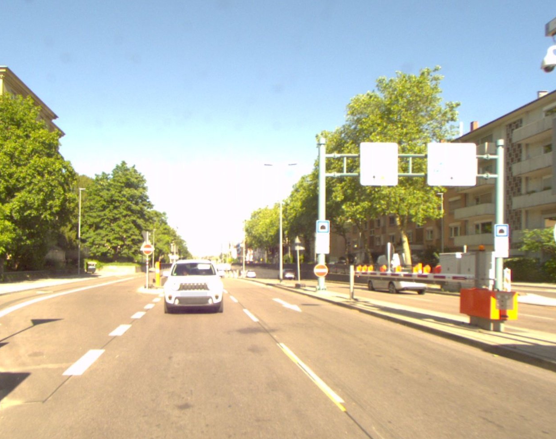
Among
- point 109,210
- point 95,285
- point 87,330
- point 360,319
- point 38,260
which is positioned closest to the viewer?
point 87,330

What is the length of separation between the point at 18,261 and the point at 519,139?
40.9 meters

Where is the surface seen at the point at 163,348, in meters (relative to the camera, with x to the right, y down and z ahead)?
(-2.22, 2.46, 7.29)

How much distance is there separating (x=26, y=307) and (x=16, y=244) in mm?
13575

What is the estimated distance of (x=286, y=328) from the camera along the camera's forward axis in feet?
33.0

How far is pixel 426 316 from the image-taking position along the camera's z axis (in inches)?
479

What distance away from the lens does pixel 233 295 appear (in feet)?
68.3

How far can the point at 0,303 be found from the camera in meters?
13.9

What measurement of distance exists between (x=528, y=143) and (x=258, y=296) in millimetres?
29883

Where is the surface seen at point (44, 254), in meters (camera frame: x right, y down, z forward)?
(-18.32, 2.65, 28.81)

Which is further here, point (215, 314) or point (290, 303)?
point (290, 303)

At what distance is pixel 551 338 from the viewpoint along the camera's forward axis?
9.96m

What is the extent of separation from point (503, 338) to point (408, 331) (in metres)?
1.83

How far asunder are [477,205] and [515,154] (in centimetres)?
506

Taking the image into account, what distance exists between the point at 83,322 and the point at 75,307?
4.22 meters

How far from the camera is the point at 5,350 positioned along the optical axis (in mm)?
6586

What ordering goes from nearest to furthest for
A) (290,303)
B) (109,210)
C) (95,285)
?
(290,303)
(95,285)
(109,210)

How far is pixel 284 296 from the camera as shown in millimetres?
20068

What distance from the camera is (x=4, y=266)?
80.5 ft

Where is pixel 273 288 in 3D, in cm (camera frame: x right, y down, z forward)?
(-56, 448, 2615)

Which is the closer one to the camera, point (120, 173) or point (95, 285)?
point (95, 285)

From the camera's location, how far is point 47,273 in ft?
97.4

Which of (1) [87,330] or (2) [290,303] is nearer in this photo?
(1) [87,330]
